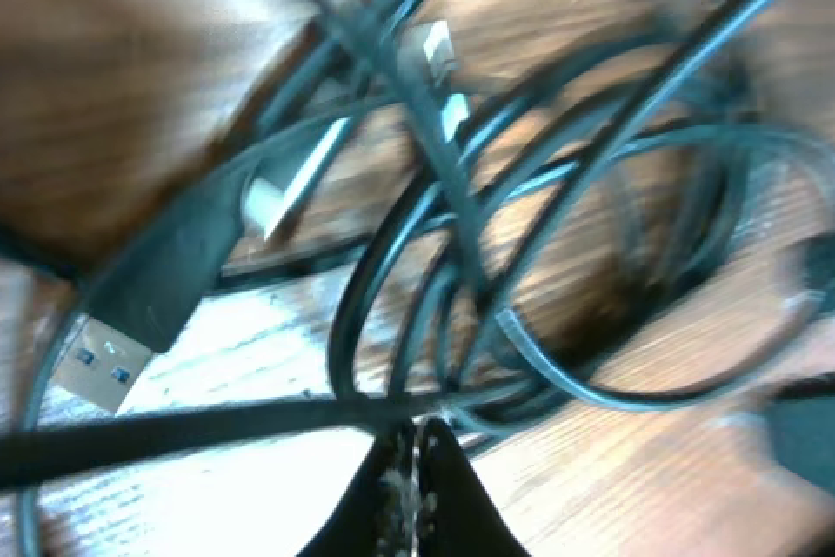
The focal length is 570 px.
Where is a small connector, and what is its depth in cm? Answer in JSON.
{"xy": [100, 368], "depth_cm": 10.3}
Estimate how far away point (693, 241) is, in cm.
17.1
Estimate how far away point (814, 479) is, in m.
0.105
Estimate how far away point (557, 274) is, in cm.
14.9
